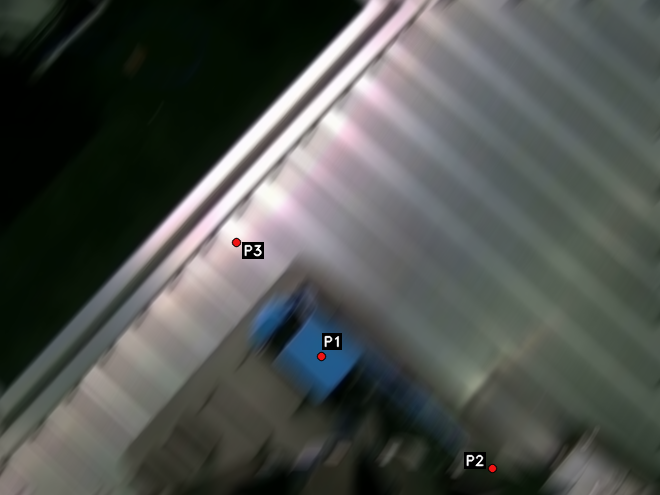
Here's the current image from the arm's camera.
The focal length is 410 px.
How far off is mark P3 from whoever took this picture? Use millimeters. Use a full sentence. The camera sees mark P3 at a depth of 324 mm.
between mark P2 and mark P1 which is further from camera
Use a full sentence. Between mark P2 and mark P1, the more distant from the lens is mark P1.
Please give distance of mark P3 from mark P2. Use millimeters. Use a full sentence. The straight-line distance between mark P3 and mark P2 is 257 mm.
